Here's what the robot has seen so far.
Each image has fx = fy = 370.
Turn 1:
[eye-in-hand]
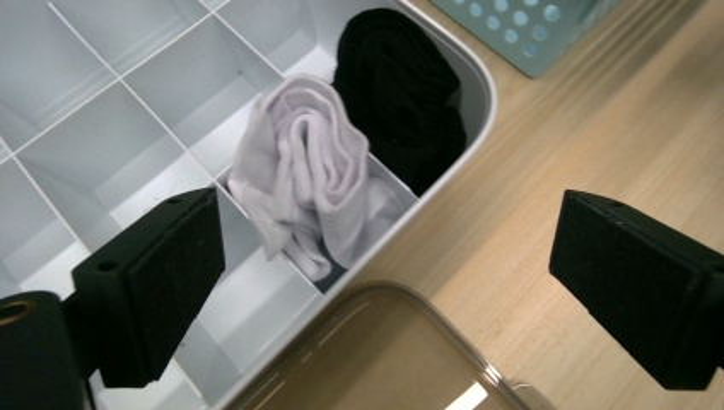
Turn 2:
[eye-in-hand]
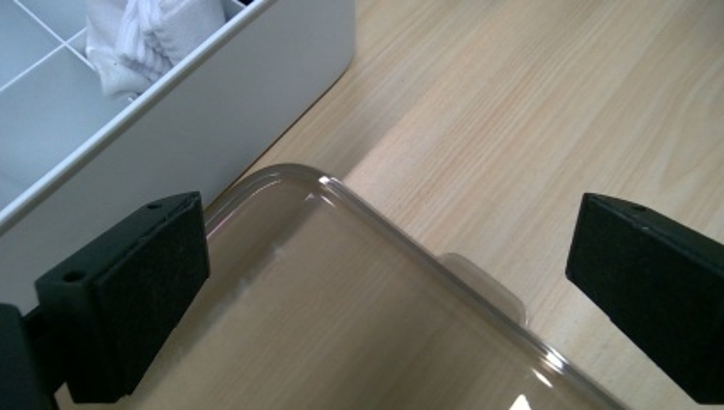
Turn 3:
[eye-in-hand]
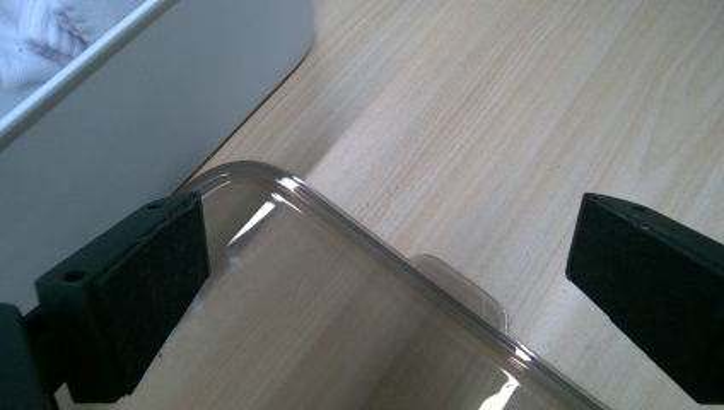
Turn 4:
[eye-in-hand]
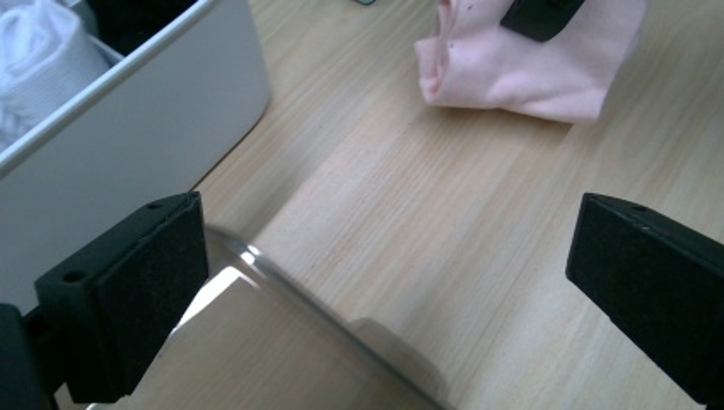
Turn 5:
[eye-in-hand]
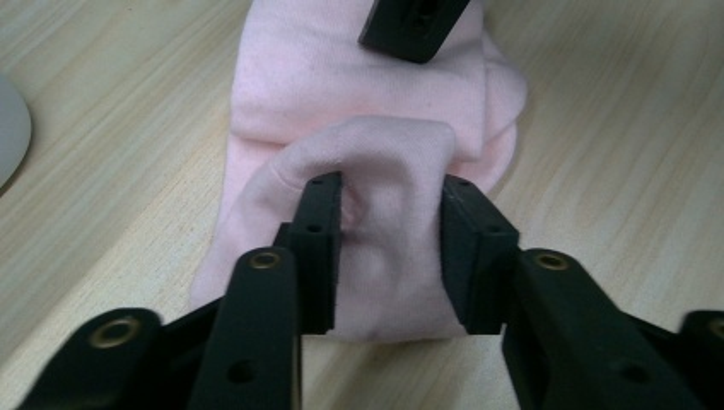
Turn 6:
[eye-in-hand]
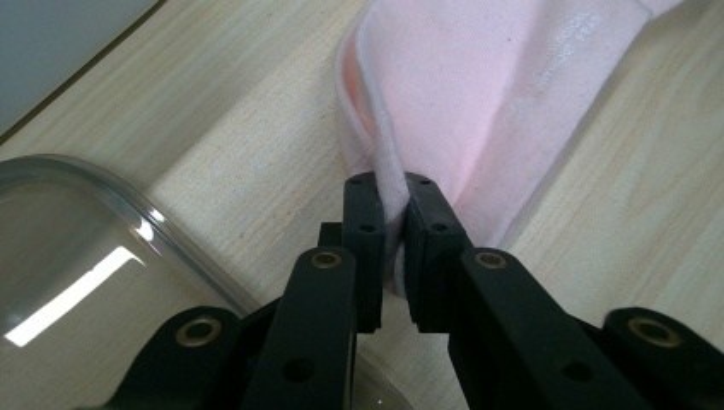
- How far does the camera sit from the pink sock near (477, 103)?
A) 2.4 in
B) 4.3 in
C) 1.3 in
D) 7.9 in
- B) 4.3 in
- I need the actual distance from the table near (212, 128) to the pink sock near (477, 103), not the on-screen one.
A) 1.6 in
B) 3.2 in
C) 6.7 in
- B) 3.2 in
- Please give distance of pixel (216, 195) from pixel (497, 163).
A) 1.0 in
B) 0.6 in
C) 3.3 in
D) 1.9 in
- C) 3.3 in
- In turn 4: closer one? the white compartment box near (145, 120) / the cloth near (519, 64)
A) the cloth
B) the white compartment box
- B) the white compartment box
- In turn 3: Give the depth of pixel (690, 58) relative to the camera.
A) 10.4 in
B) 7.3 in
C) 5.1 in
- B) 7.3 in
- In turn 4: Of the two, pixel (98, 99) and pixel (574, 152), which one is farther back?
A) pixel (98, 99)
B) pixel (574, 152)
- B) pixel (574, 152)
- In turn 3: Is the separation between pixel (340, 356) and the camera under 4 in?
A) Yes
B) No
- B) No
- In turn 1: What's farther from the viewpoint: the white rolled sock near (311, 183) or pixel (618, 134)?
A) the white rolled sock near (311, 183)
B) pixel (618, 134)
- B) pixel (618, 134)
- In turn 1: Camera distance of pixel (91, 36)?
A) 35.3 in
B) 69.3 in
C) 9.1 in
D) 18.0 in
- C) 9.1 in
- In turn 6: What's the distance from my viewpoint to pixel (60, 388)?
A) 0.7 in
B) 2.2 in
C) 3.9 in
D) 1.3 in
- C) 3.9 in
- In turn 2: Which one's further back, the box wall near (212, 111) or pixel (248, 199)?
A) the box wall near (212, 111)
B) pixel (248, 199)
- B) pixel (248, 199)
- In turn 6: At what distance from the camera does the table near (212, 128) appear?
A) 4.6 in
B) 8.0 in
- A) 4.6 in
